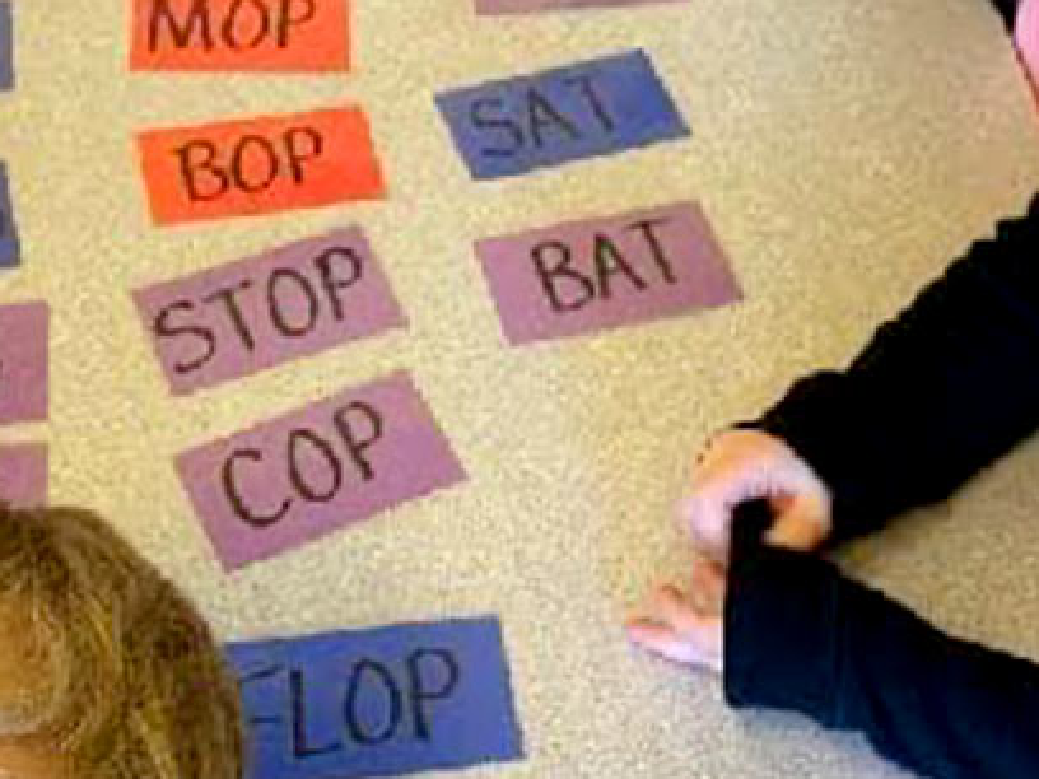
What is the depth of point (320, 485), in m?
0.832
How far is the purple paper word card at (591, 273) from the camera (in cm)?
90.9
